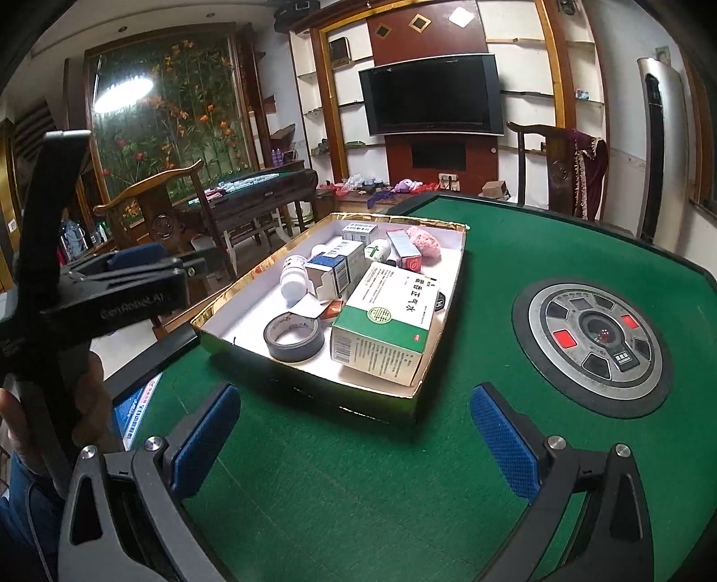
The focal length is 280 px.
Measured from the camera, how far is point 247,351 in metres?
0.212

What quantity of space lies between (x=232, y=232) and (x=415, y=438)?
234.4 cm

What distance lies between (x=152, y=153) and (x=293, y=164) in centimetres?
171.9

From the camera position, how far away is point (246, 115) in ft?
8.331

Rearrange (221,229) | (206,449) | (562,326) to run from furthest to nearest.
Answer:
(221,229), (562,326), (206,449)

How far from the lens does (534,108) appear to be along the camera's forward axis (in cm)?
134.5

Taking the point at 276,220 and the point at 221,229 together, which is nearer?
the point at 221,229

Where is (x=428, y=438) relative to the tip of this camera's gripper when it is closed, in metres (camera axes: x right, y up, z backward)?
(0.051, -0.059, -0.046)

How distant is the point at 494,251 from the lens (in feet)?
1.300

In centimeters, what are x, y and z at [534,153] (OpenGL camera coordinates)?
(138.6, 116.6, -156.0)

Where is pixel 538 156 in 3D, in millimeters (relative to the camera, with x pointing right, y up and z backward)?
(1419, 1143, -1562)

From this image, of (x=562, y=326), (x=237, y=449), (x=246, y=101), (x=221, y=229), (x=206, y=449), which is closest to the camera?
(x=206, y=449)

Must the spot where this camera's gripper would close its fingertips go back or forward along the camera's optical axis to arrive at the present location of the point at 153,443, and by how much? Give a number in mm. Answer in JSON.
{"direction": "back", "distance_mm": 68}

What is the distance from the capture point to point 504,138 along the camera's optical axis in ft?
5.454

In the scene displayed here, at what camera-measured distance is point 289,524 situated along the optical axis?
132mm

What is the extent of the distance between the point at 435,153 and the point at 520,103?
925mm

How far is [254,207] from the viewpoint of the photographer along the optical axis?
5.083ft

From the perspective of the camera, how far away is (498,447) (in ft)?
0.261

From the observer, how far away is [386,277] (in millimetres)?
256

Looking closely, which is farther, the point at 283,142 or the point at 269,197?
the point at 283,142

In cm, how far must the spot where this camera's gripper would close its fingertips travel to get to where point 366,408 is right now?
7.3

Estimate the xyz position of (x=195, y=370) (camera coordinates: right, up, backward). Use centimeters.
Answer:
(-17.5, -7.3, -26.1)

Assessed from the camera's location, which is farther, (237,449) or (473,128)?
(473,128)

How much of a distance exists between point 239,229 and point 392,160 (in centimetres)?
157.1

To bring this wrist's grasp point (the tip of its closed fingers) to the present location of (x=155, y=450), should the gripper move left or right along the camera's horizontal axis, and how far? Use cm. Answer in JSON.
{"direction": "left", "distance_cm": 6.2}

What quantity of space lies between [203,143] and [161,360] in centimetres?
310.3

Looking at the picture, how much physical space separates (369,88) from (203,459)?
108.93 inches
